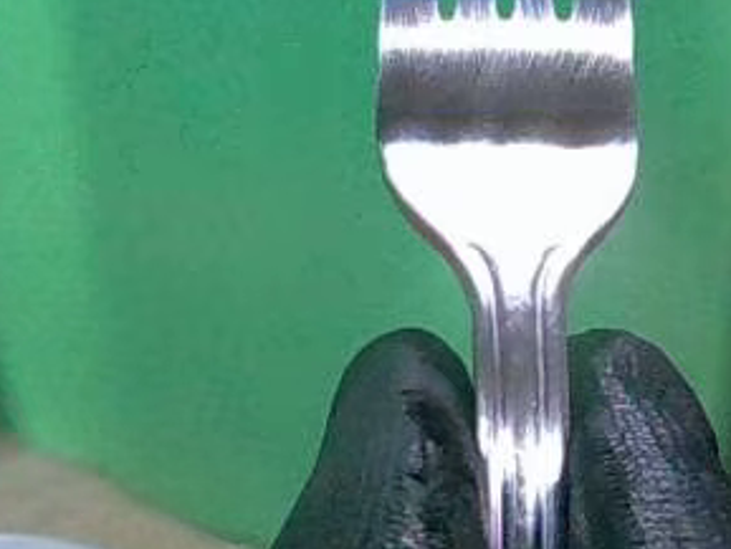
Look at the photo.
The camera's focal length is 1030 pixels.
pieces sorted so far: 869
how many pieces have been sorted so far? 869 pieces
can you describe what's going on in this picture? a shiny metal fork is held upright between two dark, rounded gripper fingers. behind it is a plain green surface, with a bit of tan and something whitish in the bottom left corner. the tips of the fork are cut off at the top of the photo.
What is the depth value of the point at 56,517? 455 millimetres
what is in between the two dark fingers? the fork's handle
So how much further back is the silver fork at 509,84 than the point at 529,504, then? 28 millimetres
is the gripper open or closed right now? it's closed on the handle of a fork.
